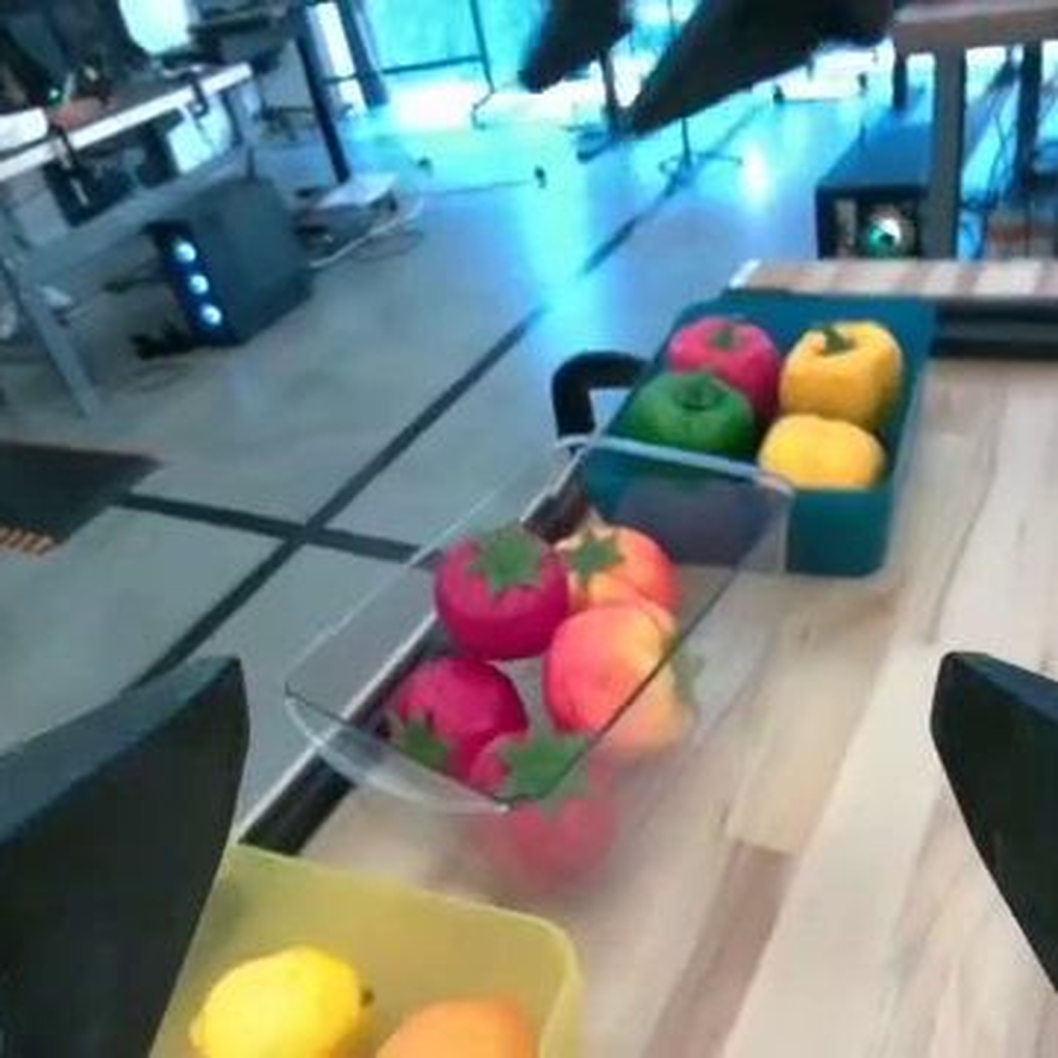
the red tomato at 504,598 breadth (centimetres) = 6.7
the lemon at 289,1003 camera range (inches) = 14.5
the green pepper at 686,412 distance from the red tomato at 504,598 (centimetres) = 21.1
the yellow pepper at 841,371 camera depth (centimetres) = 61.0
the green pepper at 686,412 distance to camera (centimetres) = 60.3
